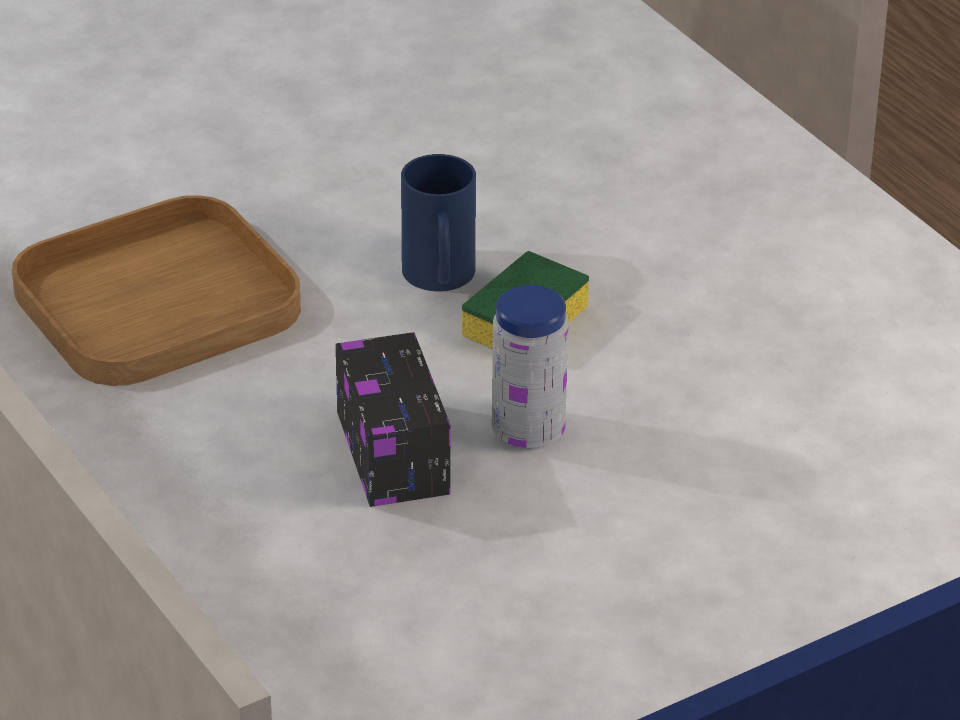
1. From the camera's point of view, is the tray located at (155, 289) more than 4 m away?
no
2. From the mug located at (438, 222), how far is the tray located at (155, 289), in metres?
about 0.28 m
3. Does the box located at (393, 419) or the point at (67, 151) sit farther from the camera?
the point at (67, 151)
